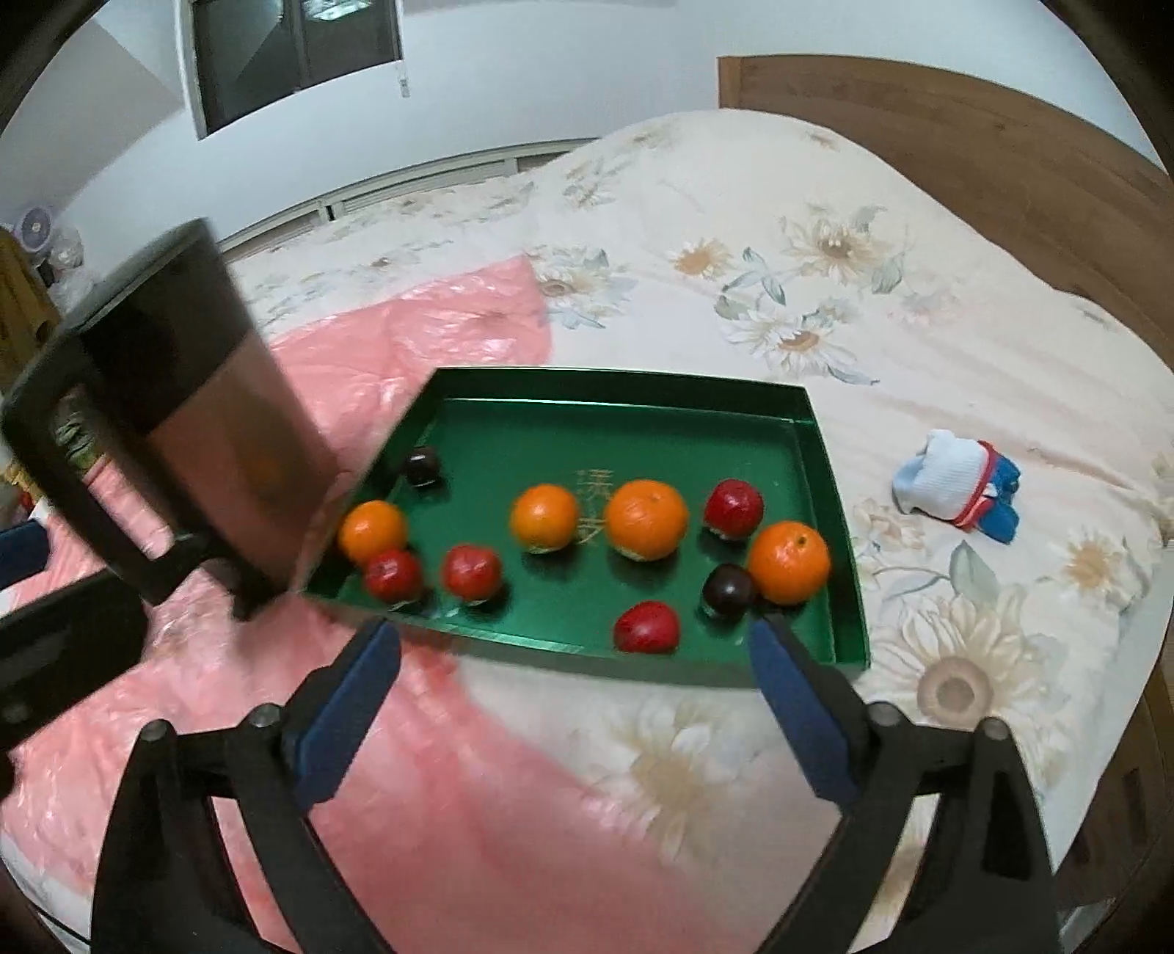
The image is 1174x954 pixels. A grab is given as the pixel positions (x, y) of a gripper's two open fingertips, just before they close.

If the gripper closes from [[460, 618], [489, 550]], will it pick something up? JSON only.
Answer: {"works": true}

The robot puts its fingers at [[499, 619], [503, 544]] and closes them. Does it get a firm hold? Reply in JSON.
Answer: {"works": false, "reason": "blocked"}

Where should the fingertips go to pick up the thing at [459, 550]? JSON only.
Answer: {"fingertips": [[471, 627], [484, 544]]}

